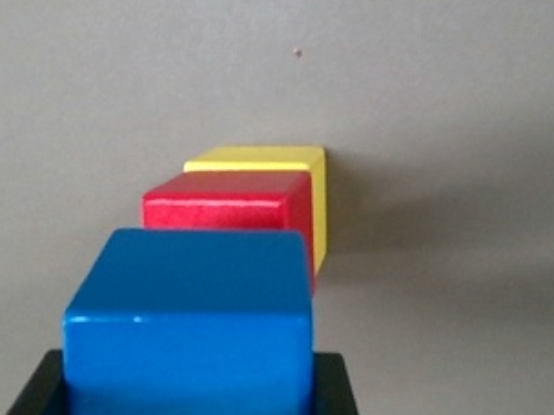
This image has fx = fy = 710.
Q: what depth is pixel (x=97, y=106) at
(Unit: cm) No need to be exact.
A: 33 centimetres.
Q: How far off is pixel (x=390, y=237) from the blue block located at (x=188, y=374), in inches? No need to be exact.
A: 8 inches.
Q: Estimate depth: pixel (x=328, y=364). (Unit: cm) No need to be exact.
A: 15 centimetres.
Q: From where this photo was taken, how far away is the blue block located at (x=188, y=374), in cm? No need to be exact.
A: 14 centimetres.
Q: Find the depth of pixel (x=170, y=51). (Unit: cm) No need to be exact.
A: 31 centimetres.
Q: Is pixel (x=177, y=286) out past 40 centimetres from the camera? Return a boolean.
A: False
